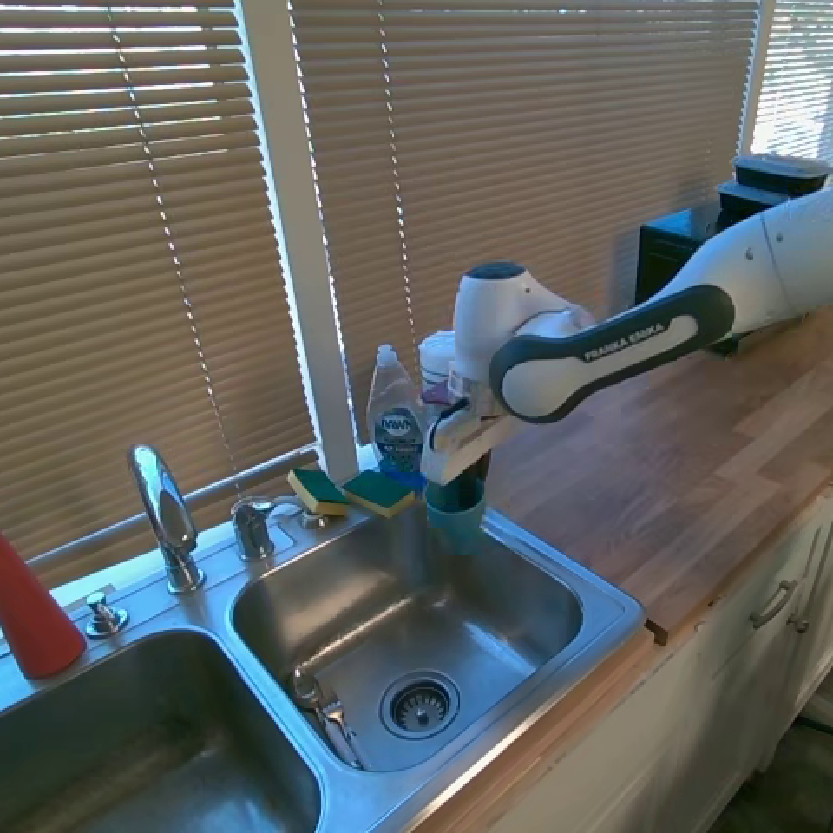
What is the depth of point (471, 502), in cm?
98.0
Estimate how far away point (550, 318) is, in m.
0.790
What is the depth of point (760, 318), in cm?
70.2
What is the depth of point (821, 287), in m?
0.670
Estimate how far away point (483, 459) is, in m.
0.952
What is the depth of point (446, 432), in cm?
83.8
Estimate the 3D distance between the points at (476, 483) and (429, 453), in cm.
12.9
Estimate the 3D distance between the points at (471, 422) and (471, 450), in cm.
4.6
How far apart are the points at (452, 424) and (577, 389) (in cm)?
18.8
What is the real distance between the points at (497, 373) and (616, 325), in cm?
13.9
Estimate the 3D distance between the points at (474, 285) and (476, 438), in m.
0.202
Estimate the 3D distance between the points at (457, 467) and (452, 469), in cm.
1.2
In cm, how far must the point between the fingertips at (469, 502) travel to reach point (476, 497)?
2.1
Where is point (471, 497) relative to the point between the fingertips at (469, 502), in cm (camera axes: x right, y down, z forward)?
0.4, -1.0, -2.3
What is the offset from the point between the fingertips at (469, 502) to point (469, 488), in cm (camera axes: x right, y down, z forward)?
0.2, -2.3, -3.2
